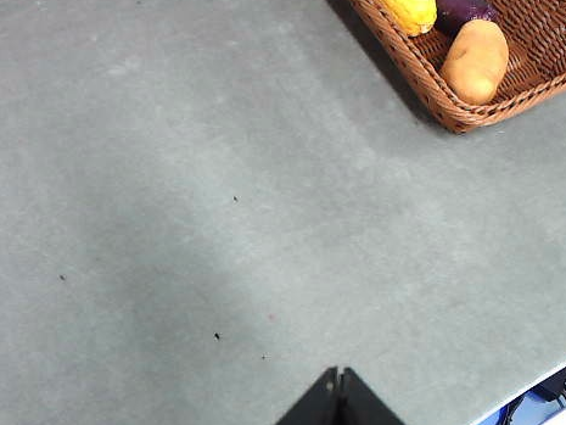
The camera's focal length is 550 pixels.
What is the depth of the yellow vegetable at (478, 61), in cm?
51.3
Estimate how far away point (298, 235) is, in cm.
45.8
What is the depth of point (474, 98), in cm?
49.6
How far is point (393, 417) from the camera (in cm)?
10.3
